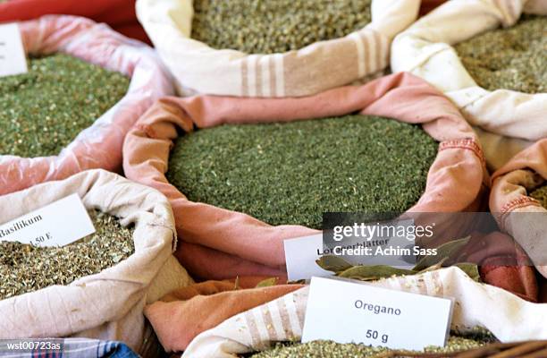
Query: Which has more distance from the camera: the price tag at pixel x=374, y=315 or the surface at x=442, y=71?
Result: surface at x=442, y=71
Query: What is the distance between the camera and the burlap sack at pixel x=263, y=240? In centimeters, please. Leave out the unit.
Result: 68.8
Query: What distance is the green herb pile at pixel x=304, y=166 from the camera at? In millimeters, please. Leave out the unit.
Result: 755
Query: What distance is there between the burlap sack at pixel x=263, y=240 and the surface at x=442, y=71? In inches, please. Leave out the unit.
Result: 8.7
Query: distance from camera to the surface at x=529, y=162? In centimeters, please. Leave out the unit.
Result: 72.3
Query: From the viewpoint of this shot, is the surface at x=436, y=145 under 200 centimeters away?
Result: Yep
